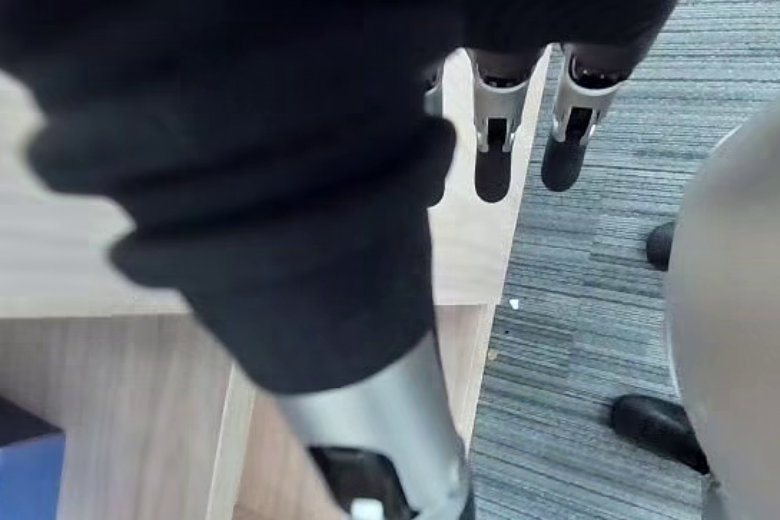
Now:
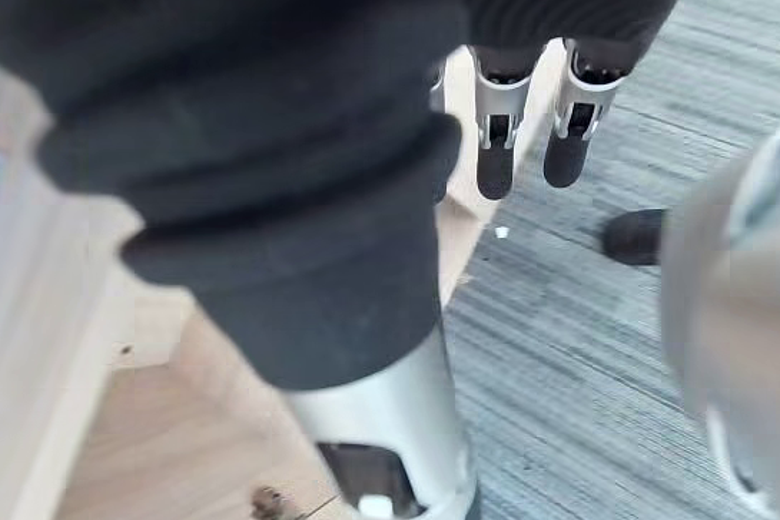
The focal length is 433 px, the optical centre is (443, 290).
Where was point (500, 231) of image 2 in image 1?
[512, 303]
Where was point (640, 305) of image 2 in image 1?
[666, 344]
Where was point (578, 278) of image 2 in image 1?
[600, 331]
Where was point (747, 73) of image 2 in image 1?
[702, 106]
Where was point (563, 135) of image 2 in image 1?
on the gripper
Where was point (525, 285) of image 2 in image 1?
[551, 348]
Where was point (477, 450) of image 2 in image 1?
out of view
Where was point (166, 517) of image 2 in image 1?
out of view
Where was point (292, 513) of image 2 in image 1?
out of view
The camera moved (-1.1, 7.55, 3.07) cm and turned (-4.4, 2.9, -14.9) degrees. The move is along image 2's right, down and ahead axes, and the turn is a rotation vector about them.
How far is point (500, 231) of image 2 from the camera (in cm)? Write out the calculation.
Match in image 1: (512, 303)
Lens distortion: small
Without the rotation = (512, 303) rotated by (4.4, -2.9, 14.9) degrees = (489, 284)
Shift in y = 284 − 231 = 53 px
Pixels from centre = 284 − 290 = -6 px
Depth = (focal length × move down − pixels from centre × move ahead) / shift = (433 × 7.55 − (-6) × 3.07) / 53 = (3269.15 − (-18.42)) / 53 = 3287.57 / 53 = 62.0 cm
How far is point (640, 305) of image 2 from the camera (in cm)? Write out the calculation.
Match in image 1: (666, 344)
Lens distortion: small
Without the rotation = (666, 344) rotated by (4.4, -2.9, 14.9) degrees = (621, 361)
Shift in y = 361 − 305 = 56 px
Pixels from centre = 361 − 290 = 71 px
Depth = (focal length × move down − pixels from centre × move ahead) / shift = (433 × 7.55 − 71 × 3.07) / 56 = (3269.15 − 217.97) / 56 = 3051.18 / 56 = 54.5 cm
